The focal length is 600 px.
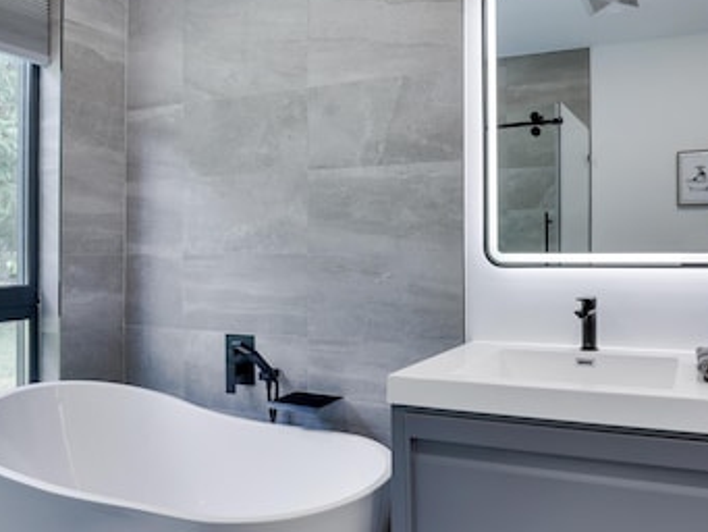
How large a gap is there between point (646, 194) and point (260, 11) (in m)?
1.58

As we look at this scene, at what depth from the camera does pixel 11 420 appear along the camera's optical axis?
2189 millimetres

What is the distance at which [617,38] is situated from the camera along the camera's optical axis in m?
1.61

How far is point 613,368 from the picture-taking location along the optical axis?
149 centimetres

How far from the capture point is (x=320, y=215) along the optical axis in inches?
86.2

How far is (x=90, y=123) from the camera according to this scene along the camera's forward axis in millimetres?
2610

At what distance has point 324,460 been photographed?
1.97 metres

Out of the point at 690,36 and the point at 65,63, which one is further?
the point at 65,63

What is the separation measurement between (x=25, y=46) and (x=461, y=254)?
1784mm

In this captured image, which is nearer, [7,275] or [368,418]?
[368,418]

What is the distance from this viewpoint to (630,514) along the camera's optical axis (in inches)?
44.0

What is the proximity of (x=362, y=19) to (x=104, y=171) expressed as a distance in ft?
4.15

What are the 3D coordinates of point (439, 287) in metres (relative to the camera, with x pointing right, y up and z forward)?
(0.29, -0.07, 1.93)

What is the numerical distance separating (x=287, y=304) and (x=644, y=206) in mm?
1300

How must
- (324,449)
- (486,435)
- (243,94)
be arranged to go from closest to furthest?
(486,435)
(324,449)
(243,94)

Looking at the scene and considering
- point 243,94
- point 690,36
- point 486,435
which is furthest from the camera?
point 243,94

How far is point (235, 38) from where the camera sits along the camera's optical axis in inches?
94.5

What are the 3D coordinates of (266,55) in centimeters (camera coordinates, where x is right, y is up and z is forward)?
(-31, 79, 232)

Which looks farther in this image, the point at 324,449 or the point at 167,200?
the point at 167,200

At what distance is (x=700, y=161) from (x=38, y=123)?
2.39 metres

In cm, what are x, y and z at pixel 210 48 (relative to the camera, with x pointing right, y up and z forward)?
(-54, 85, 247)

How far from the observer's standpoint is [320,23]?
218 cm

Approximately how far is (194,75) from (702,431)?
7.33 ft
